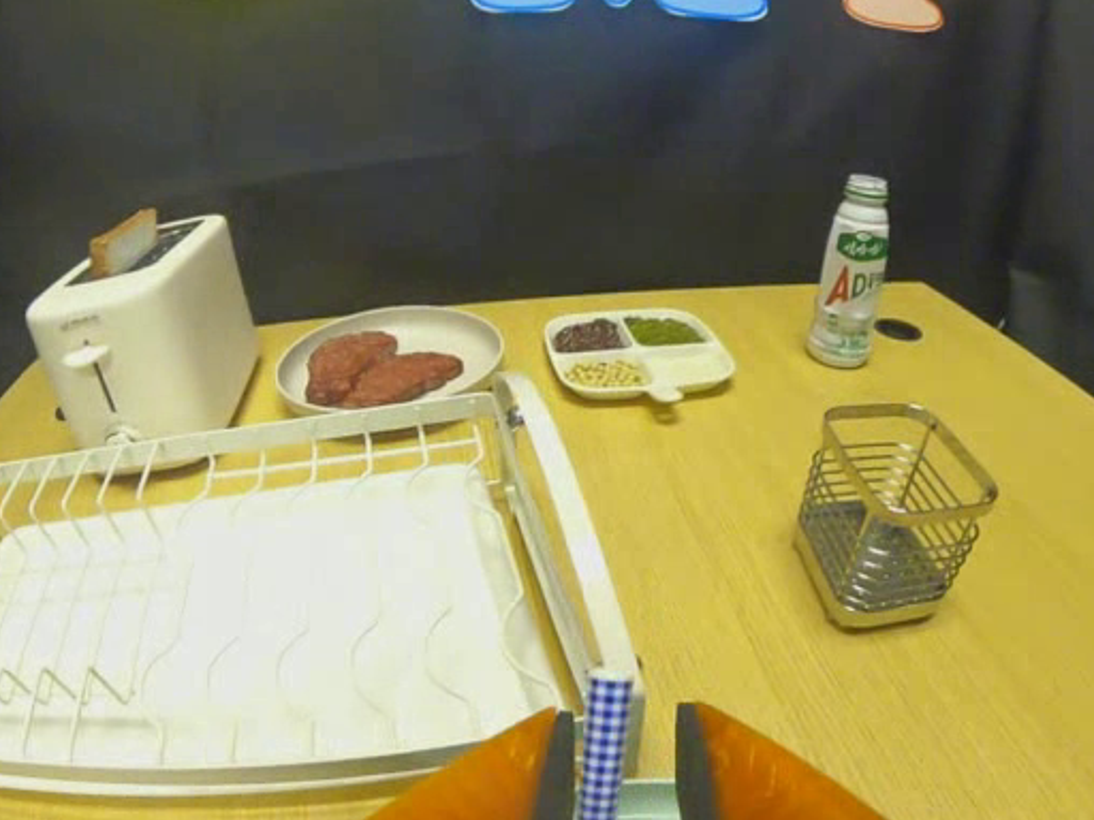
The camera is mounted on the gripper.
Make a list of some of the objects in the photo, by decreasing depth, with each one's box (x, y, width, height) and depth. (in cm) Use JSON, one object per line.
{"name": "white divided plate", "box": [276, 305, 228, 109], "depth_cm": 60.9}
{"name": "white divided plate", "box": [543, 305, 192, 96], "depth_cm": 58.8}
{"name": "white bottle", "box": [808, 173, 81, 194], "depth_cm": 56.1}
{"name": "brown meat piece", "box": [306, 331, 91, 75], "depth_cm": 55.9}
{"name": "brown meat piece", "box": [342, 352, 122, 56], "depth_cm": 54.1}
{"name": "bread slice", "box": [88, 207, 70, 71], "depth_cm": 42.5}
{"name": "white toaster", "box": [28, 214, 231, 234], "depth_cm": 39.3}

